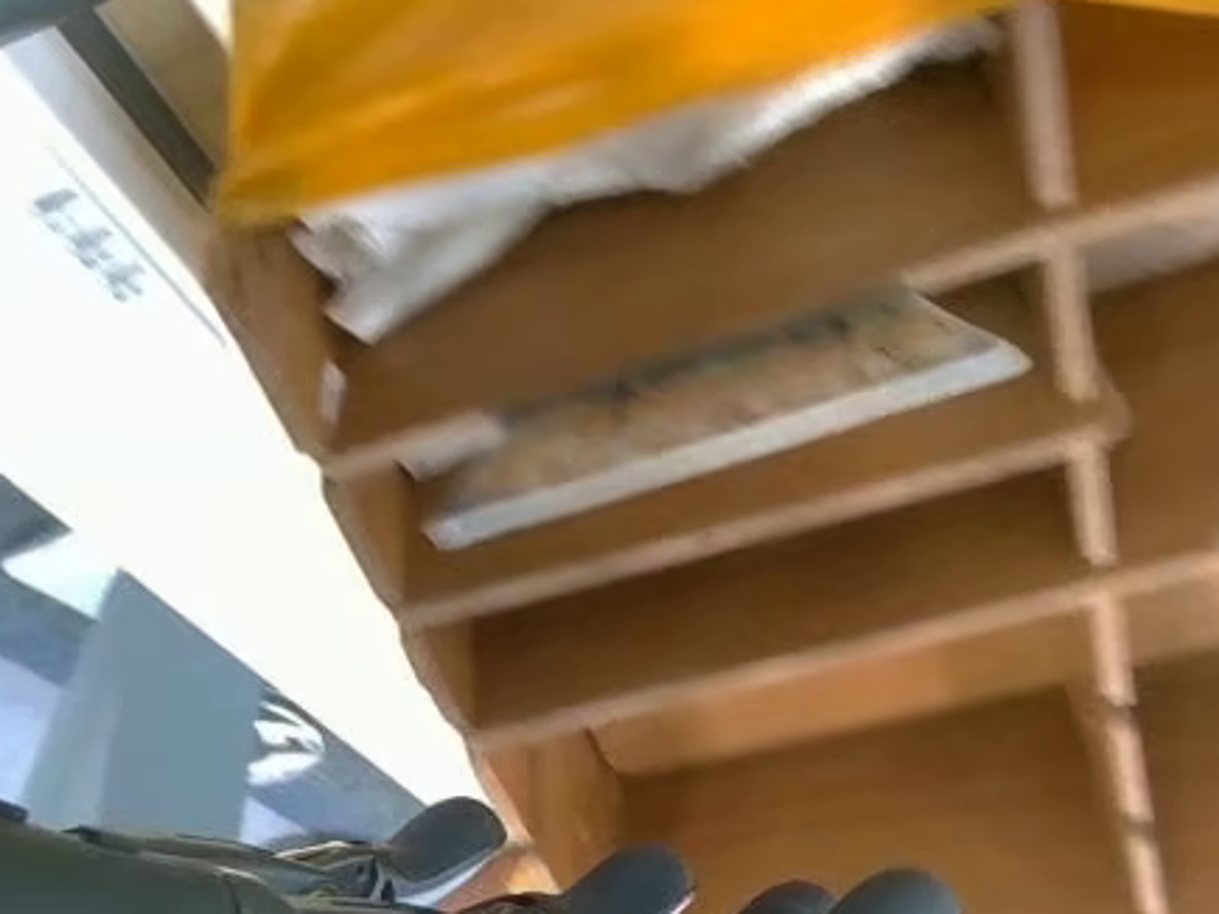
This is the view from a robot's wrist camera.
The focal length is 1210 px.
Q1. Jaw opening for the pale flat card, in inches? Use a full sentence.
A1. The width of the pale flat card is 0.6 inches.

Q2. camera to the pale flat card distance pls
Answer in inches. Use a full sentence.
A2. The depth at the pale flat card is 6.3 inches.

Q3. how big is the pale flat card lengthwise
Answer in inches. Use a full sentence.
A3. The estimate for the length of the pale flat card is 3.1 inches.

